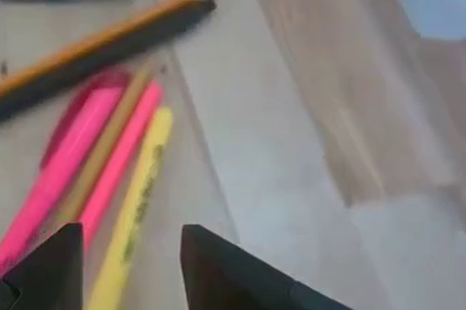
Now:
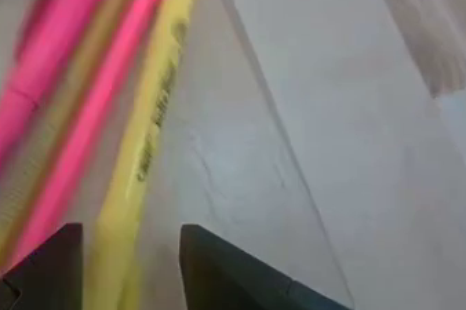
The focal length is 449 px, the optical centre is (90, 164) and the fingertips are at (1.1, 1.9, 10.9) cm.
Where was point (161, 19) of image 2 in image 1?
[146, 144]
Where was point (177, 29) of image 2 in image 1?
[156, 151]
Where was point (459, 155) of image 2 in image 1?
[365, 253]
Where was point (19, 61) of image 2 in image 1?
[43, 170]
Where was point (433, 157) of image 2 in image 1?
[345, 254]
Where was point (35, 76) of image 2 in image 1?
[54, 181]
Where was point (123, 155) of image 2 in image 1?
[113, 243]
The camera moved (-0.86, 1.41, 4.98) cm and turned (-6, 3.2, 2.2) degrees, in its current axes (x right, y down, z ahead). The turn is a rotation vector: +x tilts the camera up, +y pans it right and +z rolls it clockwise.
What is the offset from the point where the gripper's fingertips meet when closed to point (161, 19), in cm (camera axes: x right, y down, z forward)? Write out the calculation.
In image 1: (146, 144)
Lens distortion: small
Without the rotation = (146, 144) rotated by (6, -3.2, -2.2) degrees = (119, 95)
Parallax in y = 95 - 19 = 76 px
Pixels from centre = 95 - 164 = -69 px
Depth = (focal length · move down - pixels from centre · move ahead) / parallax = (449 · 1.41 - (-69) · 4.98) / 76 = (633.09 - (-343.62)) / 76 = 976.71 / 76 = 12.9 cm
Right of the camera = (x - centre x) · depth / focal length = (161 - 90) · 12.9 / 449 = 2.0 cm
Down from the camera = (y - centre y) · depth / focal length = (19 - 164) · 12.9 / 449 = -4.2 cm
Offset = (right, down, depth) - fingertips = (2.0, -4.2, 12.9) - (1.1, 1.9, 10.9) = (0.9, -6.1, 2.0) cm
Is that point where the fingertips would close? no
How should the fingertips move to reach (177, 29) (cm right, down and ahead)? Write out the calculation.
In image 1: (156, 151)
Lens distortion: small
Without the rotation = (156, 151) rotated by (6, -3.2, -2.2) degrees = (130, 102)
Parallax in y = 102 - 29 = 73 px
Pixels from centre = 102 - 164 = -62 px
Depth = (focal length · move down - pixels from centre · move ahead) / parallax = (449 · 1.41 - (-62) · 4.98) / 73 = (633.09 - (-308.76)) / 73 = 941.85 / 73 = 12.9 cm
Right of the camera = (x - centre x) · depth / focal length = (177 - 90) · 12.9 / 449 = 2.5 cm
Down from the camera = (y - centre y) · depth / focal length = (29 - 164) · 12.9 / 449 = -3.9 cm
Offset = (right, down, depth) - fingertips = (2.5, -3.9, 12.9) - (1.1, 1.9, 10.9) = (1.4, -5.8, 2.0) cm
Is that point where the fingertips would close? no
